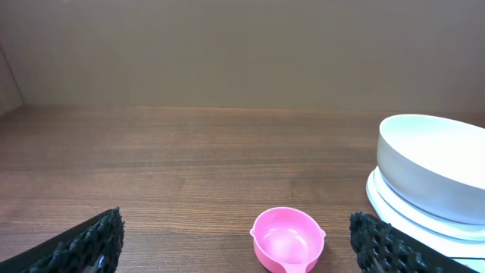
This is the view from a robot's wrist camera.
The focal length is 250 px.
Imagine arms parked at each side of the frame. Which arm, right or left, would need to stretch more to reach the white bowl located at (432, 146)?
left

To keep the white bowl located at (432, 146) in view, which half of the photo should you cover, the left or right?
left

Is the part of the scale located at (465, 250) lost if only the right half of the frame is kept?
no

